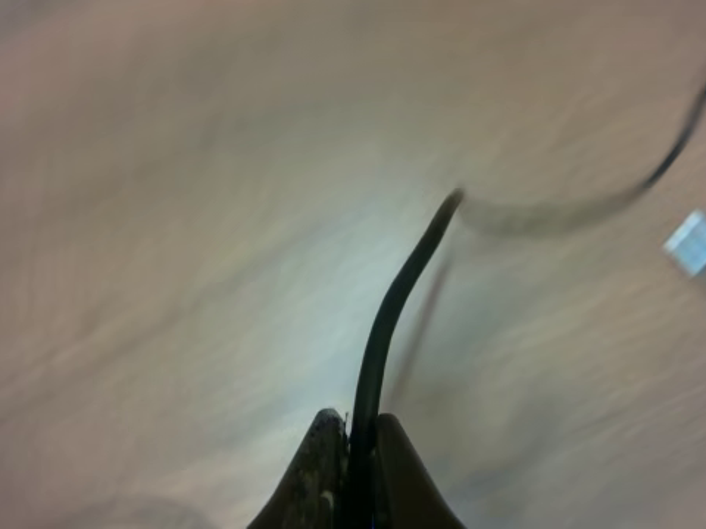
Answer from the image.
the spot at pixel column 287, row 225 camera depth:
32.2cm.
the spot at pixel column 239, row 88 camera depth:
34.2cm.
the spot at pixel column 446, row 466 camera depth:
28.9cm.
